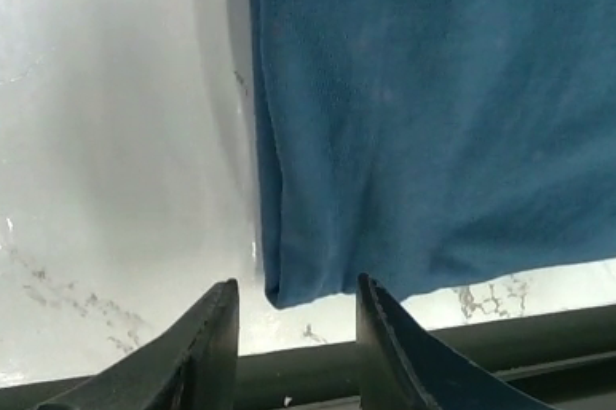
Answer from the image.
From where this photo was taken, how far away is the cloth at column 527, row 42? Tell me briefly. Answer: 15.9 cm or so.
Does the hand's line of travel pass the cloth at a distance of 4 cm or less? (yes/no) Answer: No
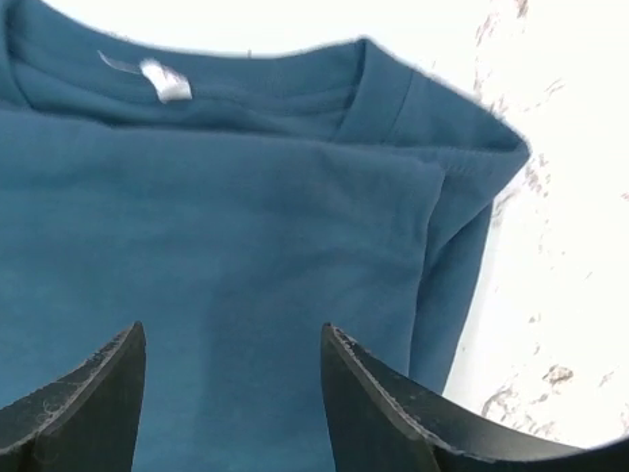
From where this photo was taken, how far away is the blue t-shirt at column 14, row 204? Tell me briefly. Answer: 20.8 cm or so.
